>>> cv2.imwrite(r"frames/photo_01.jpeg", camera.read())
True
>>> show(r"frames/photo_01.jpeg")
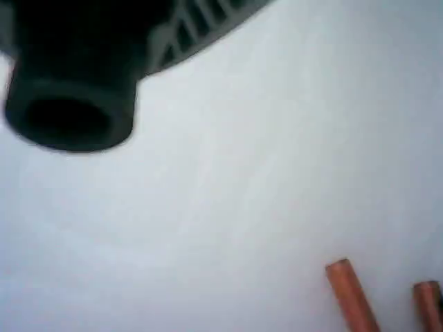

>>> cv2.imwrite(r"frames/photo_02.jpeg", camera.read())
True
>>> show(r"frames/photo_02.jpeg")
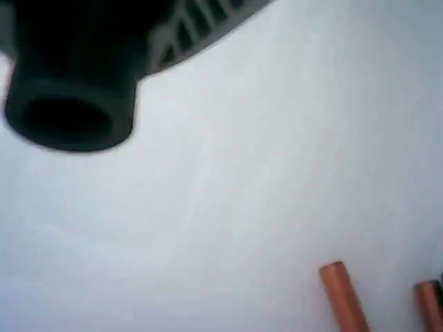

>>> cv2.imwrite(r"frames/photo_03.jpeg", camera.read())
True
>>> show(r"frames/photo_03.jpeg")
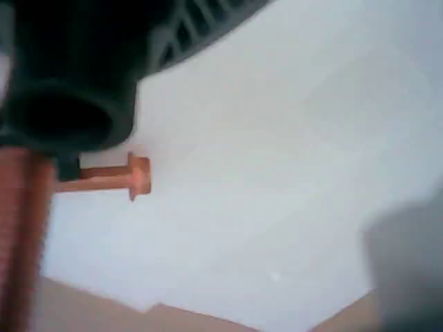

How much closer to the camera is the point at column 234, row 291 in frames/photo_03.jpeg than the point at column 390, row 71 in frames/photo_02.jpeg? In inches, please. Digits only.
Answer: 2.1
